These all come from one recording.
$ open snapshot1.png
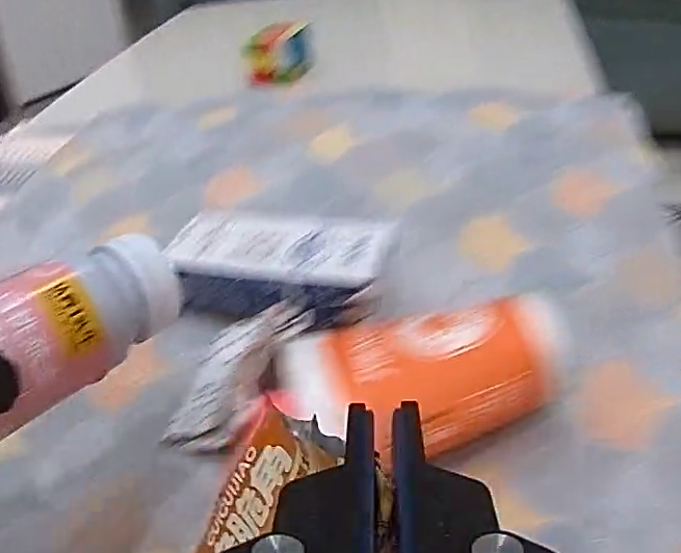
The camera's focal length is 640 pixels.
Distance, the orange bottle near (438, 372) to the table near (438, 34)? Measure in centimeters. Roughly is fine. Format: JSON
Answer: {"result_cm": 65}
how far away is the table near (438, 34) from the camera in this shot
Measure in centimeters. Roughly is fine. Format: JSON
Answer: {"result_cm": 80}
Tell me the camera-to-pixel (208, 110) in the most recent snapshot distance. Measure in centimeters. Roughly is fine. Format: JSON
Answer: {"result_cm": 64}
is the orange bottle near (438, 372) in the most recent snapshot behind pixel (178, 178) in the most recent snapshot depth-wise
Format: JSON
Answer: {"result": false}
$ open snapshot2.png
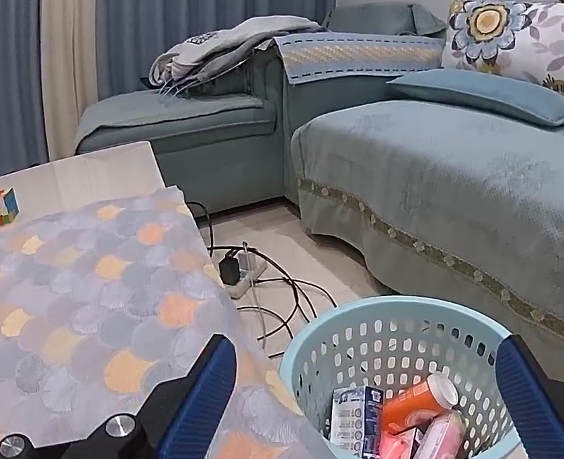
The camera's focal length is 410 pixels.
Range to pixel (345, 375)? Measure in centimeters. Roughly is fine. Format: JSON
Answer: {"result_cm": 52}
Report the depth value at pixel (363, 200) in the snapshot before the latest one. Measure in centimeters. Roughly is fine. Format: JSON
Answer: {"result_cm": 46}
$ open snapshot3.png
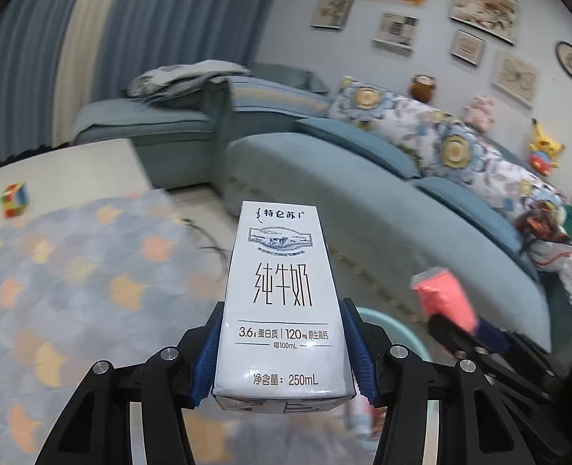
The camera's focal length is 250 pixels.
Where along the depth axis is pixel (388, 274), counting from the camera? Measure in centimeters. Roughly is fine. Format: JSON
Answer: {"result_cm": 67}
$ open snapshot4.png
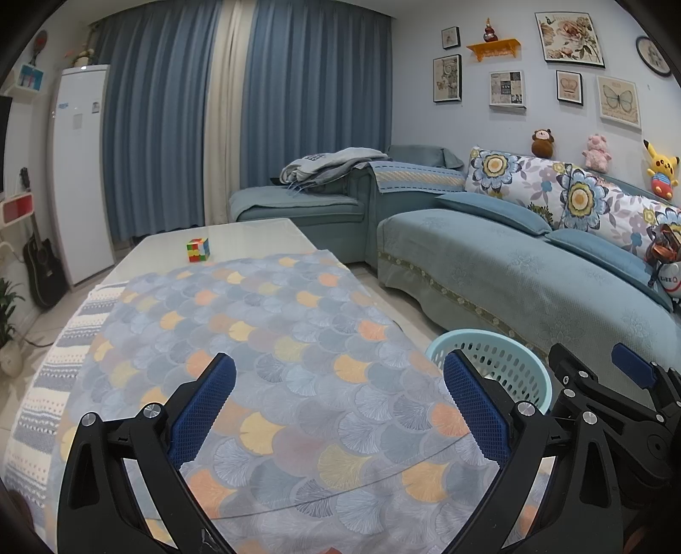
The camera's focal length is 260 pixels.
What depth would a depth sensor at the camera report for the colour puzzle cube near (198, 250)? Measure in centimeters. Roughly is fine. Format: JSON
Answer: {"result_cm": 67}
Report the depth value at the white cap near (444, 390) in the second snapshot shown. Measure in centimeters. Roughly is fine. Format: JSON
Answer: {"result_cm": 47}
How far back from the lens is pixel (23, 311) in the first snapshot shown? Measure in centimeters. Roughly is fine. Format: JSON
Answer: {"result_cm": 19}
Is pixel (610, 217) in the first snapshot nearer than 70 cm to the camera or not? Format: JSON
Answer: {"result": true}
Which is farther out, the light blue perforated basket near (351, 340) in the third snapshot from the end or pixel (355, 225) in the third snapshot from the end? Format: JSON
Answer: {"result": "pixel (355, 225) in the third snapshot from the end"}
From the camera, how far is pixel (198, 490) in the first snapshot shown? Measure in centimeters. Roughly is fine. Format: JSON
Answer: {"result_cm": 28}
